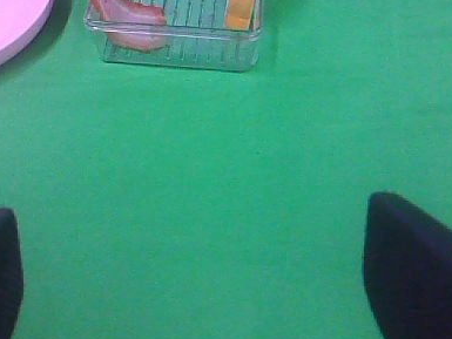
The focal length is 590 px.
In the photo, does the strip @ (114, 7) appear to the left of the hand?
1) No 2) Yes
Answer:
2
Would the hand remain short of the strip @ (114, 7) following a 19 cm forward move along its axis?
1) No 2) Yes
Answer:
2
